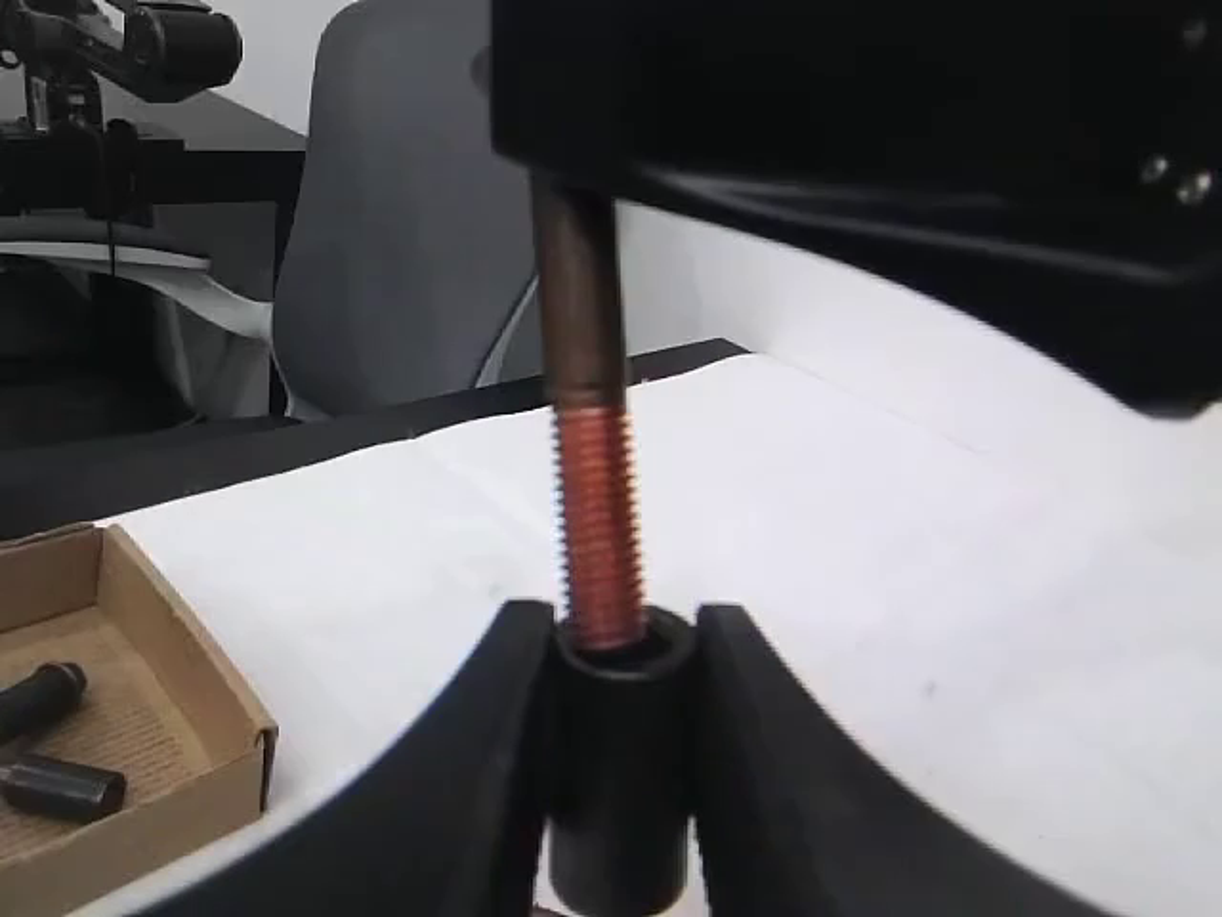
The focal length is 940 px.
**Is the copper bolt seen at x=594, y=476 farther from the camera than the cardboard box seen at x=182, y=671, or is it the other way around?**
the cardboard box

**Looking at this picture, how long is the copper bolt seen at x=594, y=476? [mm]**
~48 millimetres

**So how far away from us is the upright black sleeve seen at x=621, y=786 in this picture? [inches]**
~4.0 inches

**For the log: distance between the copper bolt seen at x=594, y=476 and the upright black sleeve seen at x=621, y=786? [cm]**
~3.3 centimetres

